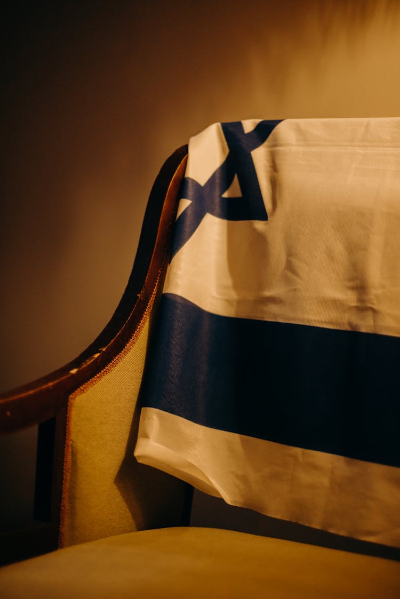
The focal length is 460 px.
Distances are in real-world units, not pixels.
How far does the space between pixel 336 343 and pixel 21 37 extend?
1836 millimetres

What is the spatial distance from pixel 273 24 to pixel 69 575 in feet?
4.82

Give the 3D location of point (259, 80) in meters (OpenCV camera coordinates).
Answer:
(0.18, -0.66, 1.39)

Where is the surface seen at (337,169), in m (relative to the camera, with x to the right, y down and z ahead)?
(0.19, -0.18, 0.63)

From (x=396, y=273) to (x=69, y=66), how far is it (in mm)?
1586

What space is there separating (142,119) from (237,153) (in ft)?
3.33

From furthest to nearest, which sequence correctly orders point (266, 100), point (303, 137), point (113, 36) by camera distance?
point (113, 36) → point (266, 100) → point (303, 137)

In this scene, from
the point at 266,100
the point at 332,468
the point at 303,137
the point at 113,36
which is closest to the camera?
the point at 332,468

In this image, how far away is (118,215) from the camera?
1611 mm

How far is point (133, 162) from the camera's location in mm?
1596

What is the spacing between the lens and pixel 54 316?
1.69 m

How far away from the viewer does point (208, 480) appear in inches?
22.3

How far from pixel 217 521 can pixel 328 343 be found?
101 centimetres

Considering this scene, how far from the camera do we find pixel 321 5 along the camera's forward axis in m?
1.31

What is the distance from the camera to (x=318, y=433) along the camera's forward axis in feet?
1.85

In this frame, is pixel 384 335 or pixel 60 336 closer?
pixel 384 335

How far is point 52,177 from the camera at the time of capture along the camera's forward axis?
174cm

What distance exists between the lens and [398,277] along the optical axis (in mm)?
562

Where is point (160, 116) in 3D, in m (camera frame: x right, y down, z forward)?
(-0.13, -0.62, 1.55)

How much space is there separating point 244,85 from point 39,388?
1.24 metres

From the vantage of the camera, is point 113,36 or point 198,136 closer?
point 198,136

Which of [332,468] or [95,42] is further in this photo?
[95,42]

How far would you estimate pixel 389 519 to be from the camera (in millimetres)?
517
